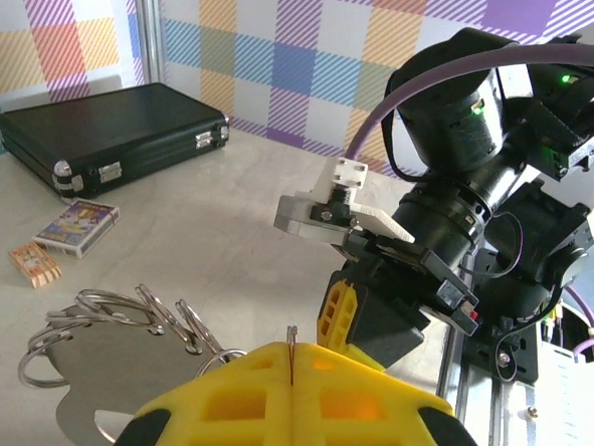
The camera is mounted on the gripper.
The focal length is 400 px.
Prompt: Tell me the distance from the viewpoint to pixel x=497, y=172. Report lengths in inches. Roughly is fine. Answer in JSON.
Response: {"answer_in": 11}

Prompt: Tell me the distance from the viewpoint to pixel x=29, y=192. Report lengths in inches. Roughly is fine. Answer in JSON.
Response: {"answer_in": 21}

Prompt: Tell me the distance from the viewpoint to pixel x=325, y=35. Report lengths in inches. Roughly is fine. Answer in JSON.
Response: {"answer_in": 28}

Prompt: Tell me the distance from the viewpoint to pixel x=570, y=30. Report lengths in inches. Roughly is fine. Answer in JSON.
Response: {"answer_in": 22}

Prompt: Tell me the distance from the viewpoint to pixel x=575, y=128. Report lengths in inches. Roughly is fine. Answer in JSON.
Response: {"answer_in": 10}

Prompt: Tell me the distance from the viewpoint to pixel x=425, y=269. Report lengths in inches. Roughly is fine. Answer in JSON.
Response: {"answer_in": 9}

